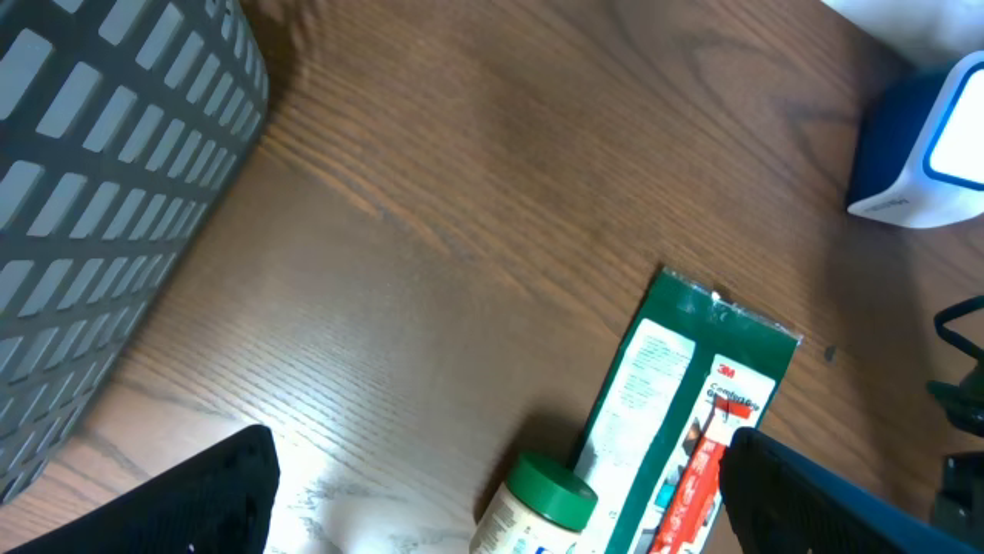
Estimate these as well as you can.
From the point of view of a person staring straight into this camera, is the grey slotted basket @ (134, 83) toward their right or left?
(A) right
(B) left
(A) right
From the camera's view, is it false that the green packet @ (704, 354) is to the left of the gripper?
(A) no
(B) yes
(B) yes
